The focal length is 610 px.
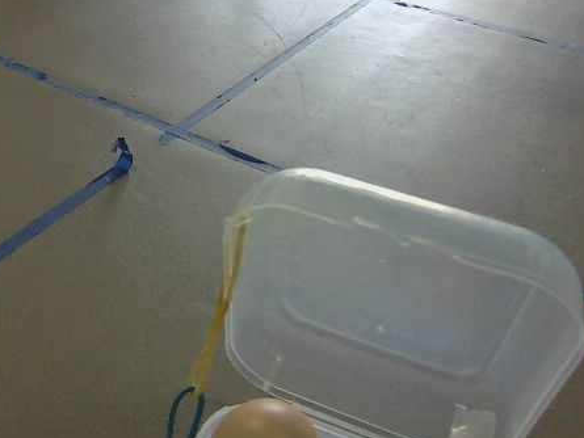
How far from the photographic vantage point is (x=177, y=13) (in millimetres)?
629

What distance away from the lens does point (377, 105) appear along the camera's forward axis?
1.697ft

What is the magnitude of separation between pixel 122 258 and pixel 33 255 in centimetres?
4.8

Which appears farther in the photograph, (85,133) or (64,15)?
(64,15)

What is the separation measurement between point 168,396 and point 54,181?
179 millimetres

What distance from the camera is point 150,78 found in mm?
509

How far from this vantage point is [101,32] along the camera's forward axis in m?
0.573

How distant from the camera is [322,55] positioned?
0.585 m

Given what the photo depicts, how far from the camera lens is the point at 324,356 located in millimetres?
303

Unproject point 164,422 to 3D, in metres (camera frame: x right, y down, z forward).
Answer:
(-0.055, 0.087, 0.264)

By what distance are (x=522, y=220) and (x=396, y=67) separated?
0.231 m

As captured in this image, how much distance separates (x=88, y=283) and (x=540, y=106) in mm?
423

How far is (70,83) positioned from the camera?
48.8cm

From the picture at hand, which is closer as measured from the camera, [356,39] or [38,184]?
[38,184]

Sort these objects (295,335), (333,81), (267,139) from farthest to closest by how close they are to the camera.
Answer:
1. (333,81)
2. (267,139)
3. (295,335)

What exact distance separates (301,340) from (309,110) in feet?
0.784

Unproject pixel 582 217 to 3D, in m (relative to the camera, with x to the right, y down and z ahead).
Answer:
(0.196, -0.002, 0.423)

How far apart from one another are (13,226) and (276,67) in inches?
11.43

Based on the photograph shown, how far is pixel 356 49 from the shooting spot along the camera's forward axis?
0.606 meters

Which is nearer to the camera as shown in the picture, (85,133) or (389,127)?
(85,133)

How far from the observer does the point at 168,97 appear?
19.13 inches

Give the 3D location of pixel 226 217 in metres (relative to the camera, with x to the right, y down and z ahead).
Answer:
(-0.041, -0.001, 0.378)

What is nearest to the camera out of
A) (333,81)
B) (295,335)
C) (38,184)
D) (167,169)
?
(295,335)
